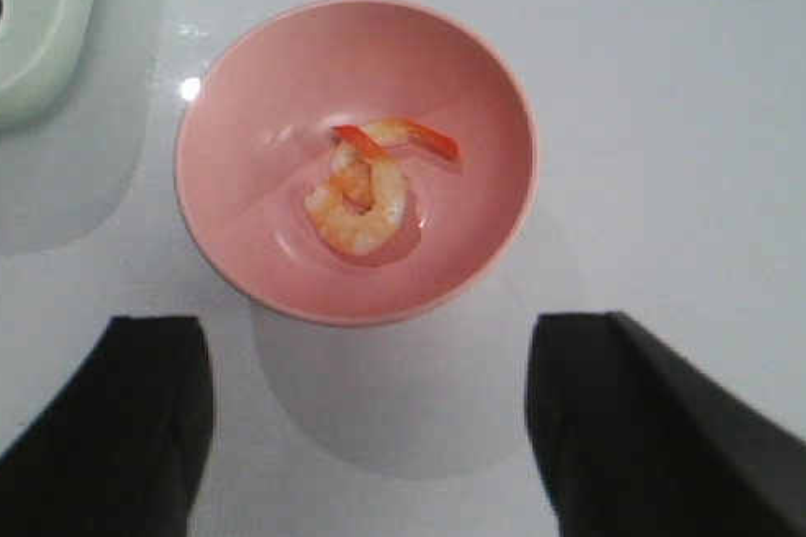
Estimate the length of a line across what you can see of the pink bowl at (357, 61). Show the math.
Physical size ≈ 13.3 cm
Edges: (233, 283), (478, 37)
Size in the image = √((478 - 233)² + (283 - 37)²) = 347 px
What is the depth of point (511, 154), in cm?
30.9
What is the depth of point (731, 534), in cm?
7.3
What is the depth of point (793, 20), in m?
0.384
